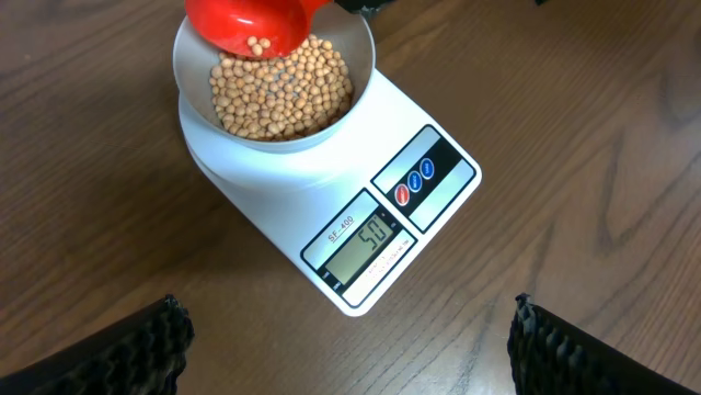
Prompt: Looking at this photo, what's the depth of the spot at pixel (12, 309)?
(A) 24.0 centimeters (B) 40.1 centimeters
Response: A

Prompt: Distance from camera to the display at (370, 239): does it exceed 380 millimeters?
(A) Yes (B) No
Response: B

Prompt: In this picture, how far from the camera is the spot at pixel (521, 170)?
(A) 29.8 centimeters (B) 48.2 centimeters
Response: A

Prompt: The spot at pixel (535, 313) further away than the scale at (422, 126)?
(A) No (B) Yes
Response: A

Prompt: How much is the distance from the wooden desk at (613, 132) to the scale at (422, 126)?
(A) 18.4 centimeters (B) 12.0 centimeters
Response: A

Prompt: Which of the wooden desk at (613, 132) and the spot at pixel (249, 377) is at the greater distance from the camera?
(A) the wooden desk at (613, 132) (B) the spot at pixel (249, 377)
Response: A

